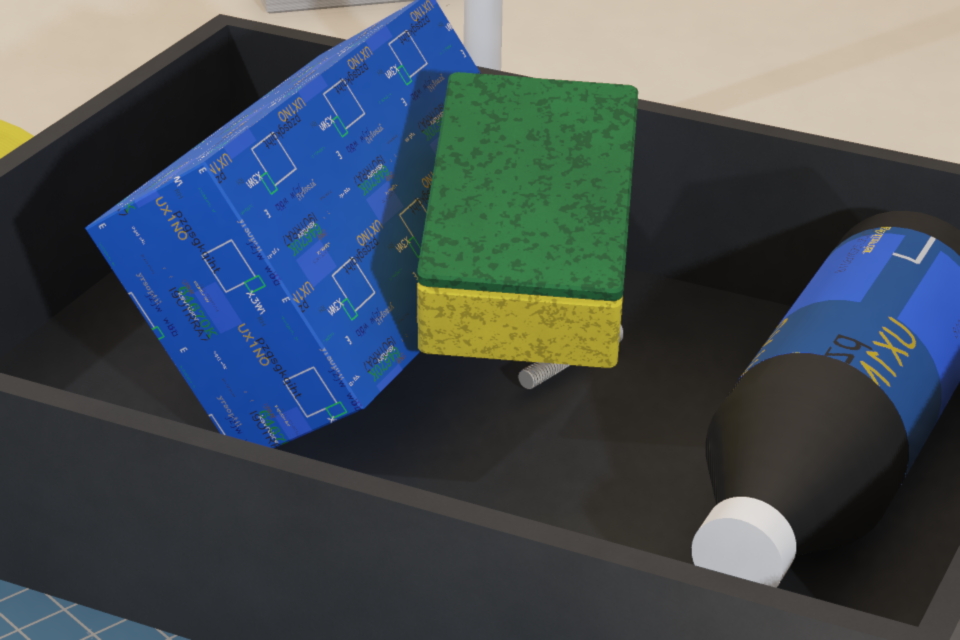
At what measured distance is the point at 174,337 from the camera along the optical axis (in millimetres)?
821

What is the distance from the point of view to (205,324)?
2.665 ft

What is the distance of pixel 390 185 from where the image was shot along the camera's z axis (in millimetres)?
854

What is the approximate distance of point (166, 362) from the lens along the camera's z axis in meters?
0.896

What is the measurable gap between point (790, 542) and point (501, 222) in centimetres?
15.5

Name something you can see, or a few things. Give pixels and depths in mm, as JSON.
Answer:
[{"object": "sponge", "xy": [528, 220], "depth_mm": 809}]

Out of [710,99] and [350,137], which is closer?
[350,137]

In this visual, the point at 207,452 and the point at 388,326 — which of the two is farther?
the point at 388,326

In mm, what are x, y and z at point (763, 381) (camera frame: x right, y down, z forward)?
(93, 20, 771)

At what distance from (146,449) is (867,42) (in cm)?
58.4

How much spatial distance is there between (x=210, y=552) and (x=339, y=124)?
0.607 ft

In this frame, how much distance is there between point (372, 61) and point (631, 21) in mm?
362

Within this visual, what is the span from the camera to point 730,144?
92.2 centimetres

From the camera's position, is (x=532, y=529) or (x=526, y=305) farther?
(x=526, y=305)

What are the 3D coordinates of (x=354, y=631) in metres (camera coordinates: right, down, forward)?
(-0.038, 0.095, 0.718)

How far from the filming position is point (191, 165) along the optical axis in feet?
2.619

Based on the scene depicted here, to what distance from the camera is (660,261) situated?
3.148ft

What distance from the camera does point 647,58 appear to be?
1.168 m
